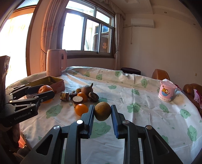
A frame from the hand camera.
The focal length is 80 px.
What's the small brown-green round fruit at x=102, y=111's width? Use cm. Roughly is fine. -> From the image, the width of the small brown-green round fruit at x=102, y=111 is estimated at 3 cm.
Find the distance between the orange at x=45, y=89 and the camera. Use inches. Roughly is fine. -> From the viewpoint of this photo, the orange at x=45, y=89 is 6 in away.
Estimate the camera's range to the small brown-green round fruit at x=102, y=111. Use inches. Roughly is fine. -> From the viewpoint of this photo, the small brown-green round fruit at x=102, y=111 is 4 in away.
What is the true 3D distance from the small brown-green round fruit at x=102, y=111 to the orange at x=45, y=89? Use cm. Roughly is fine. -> The straight-line distance between the small brown-green round fruit at x=102, y=111 and the orange at x=45, y=89 is 14 cm.
